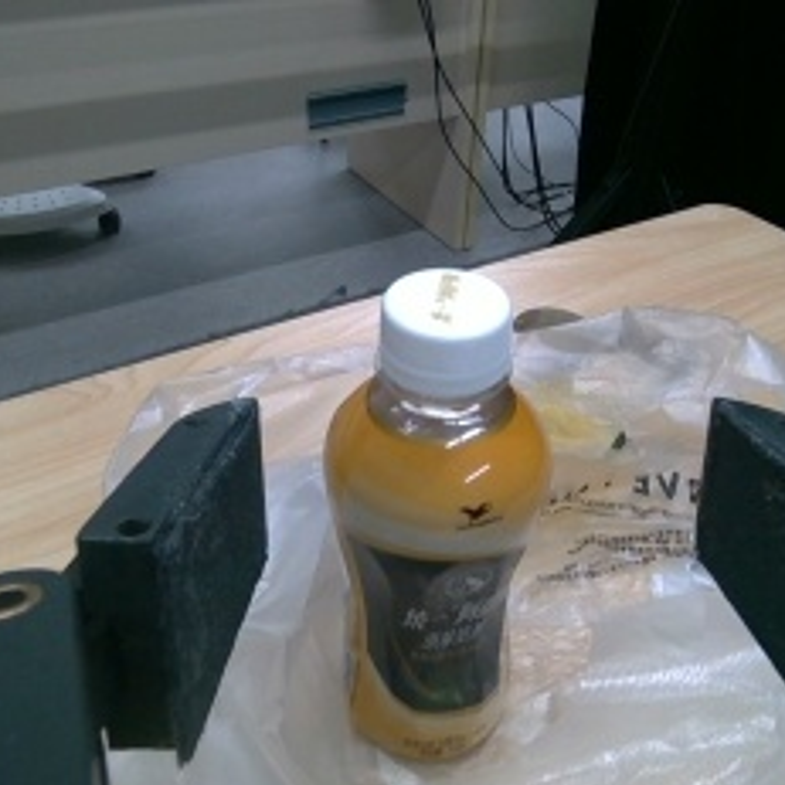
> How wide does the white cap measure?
28 millimetres
